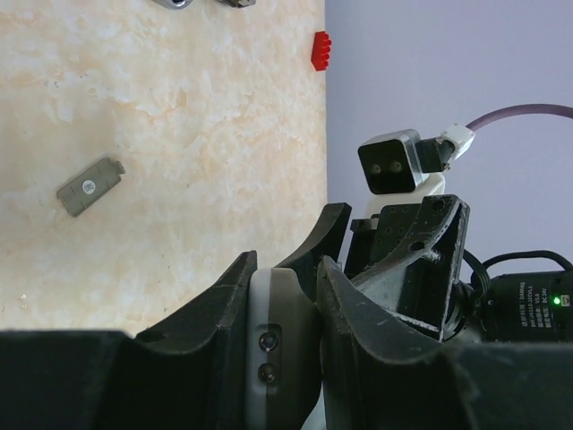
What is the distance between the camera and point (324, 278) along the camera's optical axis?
119 millimetres

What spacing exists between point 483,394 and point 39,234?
0.312 metres

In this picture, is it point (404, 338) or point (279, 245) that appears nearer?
point (404, 338)

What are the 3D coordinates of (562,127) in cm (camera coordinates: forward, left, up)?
(66.1, -47.6, 15.1)

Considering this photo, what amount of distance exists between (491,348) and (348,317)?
0.179ft

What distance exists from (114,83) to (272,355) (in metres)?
0.307

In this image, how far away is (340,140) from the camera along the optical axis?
843 mm

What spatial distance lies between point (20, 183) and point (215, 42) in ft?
0.924

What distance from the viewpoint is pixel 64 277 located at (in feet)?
0.962

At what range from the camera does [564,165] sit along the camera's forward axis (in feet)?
2.182

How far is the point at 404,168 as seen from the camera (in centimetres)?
26.9

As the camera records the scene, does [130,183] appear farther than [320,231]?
Yes

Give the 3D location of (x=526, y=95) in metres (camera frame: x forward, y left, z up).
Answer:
(0.681, -0.427, 0.212)

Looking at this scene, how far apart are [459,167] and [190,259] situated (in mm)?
561

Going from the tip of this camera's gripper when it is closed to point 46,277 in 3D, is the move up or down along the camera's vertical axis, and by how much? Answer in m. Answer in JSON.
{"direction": "down", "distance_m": 0.026}

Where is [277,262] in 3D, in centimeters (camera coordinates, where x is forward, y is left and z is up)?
(60.7, 1.5, -7.4)

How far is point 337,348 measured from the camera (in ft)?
0.263

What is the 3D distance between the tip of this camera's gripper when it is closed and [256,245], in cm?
40.5

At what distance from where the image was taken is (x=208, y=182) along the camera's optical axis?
1.473ft

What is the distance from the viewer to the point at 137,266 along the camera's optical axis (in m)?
0.358

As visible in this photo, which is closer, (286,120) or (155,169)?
(155,169)

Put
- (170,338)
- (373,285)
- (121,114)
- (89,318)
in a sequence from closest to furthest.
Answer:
(170,338) → (373,285) → (89,318) → (121,114)

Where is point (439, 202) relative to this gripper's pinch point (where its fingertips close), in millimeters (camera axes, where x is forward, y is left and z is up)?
(76, -89, 27)

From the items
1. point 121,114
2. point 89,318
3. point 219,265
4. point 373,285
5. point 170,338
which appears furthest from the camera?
point 219,265

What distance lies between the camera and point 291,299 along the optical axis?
0.108 meters

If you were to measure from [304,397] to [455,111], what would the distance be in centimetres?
74.9

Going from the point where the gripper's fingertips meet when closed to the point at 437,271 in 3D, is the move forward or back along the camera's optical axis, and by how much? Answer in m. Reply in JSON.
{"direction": "forward", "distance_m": 0.063}
